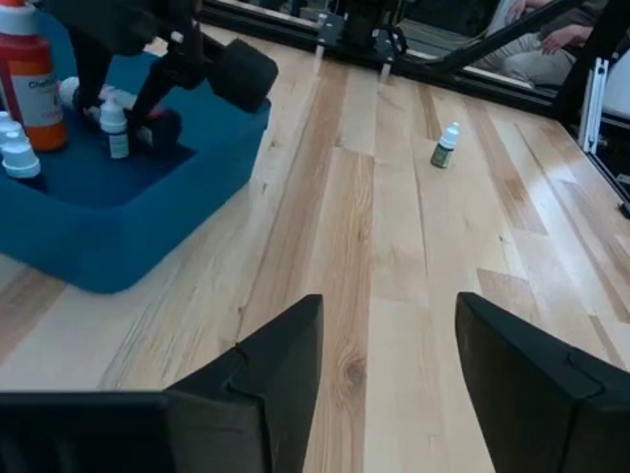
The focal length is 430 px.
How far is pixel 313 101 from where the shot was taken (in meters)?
0.524

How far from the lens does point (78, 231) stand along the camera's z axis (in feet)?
0.687

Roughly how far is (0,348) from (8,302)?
0.029 metres

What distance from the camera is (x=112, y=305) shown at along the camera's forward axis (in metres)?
0.247

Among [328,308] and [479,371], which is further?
[328,308]

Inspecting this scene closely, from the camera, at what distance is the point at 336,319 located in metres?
0.268

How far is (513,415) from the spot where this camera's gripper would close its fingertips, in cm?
4.1

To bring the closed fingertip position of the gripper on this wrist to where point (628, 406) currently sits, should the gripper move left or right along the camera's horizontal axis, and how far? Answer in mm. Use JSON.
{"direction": "right", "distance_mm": 19}

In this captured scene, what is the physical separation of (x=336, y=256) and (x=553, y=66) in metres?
2.399

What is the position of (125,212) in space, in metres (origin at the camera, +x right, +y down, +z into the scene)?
(-0.091, -0.012, 0.215)

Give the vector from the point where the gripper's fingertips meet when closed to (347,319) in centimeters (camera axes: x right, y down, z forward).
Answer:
(0.0, 3.3, 16.2)

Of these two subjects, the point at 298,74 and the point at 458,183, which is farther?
the point at 298,74

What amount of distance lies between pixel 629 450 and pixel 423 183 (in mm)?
395

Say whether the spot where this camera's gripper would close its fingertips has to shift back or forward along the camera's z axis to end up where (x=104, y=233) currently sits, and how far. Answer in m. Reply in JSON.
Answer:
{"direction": "forward", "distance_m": 0.106}

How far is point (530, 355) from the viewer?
67 millimetres

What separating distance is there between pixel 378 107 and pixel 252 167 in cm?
27.2

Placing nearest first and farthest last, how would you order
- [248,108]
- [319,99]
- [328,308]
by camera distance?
[328,308] → [248,108] → [319,99]

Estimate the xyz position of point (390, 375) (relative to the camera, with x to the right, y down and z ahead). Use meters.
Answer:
(0.044, 0.080, 0.243)

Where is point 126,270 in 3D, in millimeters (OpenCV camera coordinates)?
(-103, 18, 243)

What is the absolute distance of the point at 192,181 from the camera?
265 mm

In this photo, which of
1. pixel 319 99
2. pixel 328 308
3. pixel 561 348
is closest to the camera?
pixel 561 348

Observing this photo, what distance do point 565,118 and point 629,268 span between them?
399 millimetres

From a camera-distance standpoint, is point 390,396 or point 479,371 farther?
point 390,396

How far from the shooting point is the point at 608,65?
614 millimetres

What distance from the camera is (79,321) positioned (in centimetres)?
23.5

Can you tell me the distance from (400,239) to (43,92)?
281 millimetres

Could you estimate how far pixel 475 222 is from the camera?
38.6 cm
